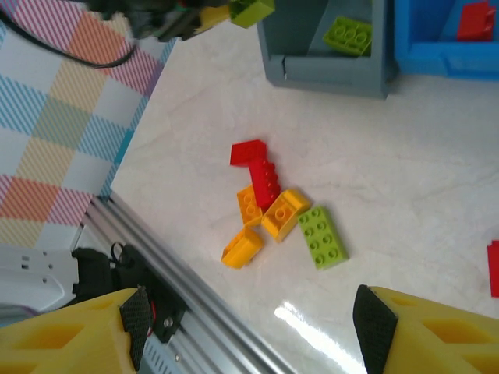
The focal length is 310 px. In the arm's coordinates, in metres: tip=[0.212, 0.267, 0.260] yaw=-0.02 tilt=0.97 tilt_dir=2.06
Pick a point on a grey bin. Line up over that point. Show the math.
Grey bin: at (300, 61)
Spot straight below the gripper: (407, 299)
Offset right in the image ≈ -0.056 m
Offset up in the image ≈ 0.256 m
Image right, in the arm's axes = (cos(yaw), sin(yaw)) = (cos(-0.02), sin(-0.02)) = (1.000, -0.020)
Image up, in the arm's axes = (-sin(yaw), cos(yaw)) = (0.020, 1.000)
Move = offset right × image right + offset up × image up = -0.056 × (1.000, -0.020) + 0.256 × (0.020, 1.000) = (-0.051, 0.257) m
New position = tip + move = (0.212, 0.267) + (-0.051, 0.257) = (0.161, 0.524) m
Distance to move = √((-0.051)² + 0.257²) = 0.262 m
Lined up before moving (within 0.02 m)? 0.262 ≥ 0.02, so no
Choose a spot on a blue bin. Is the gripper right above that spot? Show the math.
Blue bin: at (426, 23)
Spot straight below the gripper: (407, 299)
Offset right in the image ≈ 0.068 m
Offset up in the image ≈ 0.242 m
Image right, in the arm's axes = (cos(yaw), sin(yaw)) = (cos(-0.02), sin(-0.02)) = (1.000, -0.020)
Image up, in the arm's axes = (-sin(yaw), cos(yaw)) = (0.020, 1.000)
Move = offset right × image right + offset up × image up = 0.068 × (1.000, -0.020) + 0.242 × (0.020, 1.000) = (0.073, 0.241) m
New position = tip + move = (0.212, 0.267) + (0.073, 0.241) = (0.285, 0.508) m
Distance to move = √(0.073² + 0.241²) = 0.252 m
Lined up (within 0.02 m)? 0.252 ≥ 0.02, so no
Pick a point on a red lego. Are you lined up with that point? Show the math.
Red lego: at (245, 152)
Spot straight below the gripper: (407, 299)
Offset right in the image ≈ -0.168 m
Offset up in the image ≈ 0.192 m
Image right, in the arm's axes = (cos(yaw), sin(yaw)) = (cos(-0.02), sin(-0.02)) = (1.000, -0.020)
Image up, in the arm's axes = (-sin(yaw), cos(yaw)) = (0.020, 1.000)
Move = offset right × image right + offset up × image up = -0.168 × (1.000, -0.020) + 0.192 × (0.020, 1.000) = (-0.164, 0.195) m
New position = tip + move = (0.212, 0.267) + (-0.164, 0.195) = (0.048, 0.462) m
Distance to move = √((-0.164)² + 0.195²) = 0.255 m
Lined up (within 0.02 m)? 0.255 ≥ 0.02, so no
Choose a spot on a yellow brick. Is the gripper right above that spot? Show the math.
Yellow brick: at (279, 220)
Spot straight below the gripper: (407, 299)
Offset right in the image ≈ -0.124 m
Offset up in the image ≈ 0.092 m
Image right, in the arm's axes = (cos(yaw), sin(yaw)) = (cos(-0.02), sin(-0.02)) = (1.000, -0.020)
Image up, in the arm's axes = (-sin(yaw), cos(yaw)) = (0.020, 1.000)
Move = offset right × image right + offset up × image up = -0.124 × (1.000, -0.020) + 0.092 × (0.020, 1.000) = (-0.122, 0.094) m
New position = tip + move = (0.212, 0.267) + (-0.122, 0.094) = (0.090, 0.361) m
Distance to move = √((-0.122)² + 0.094²) = 0.154 m
Lined up (within 0.02 m)? 0.154 ≥ 0.02, so no
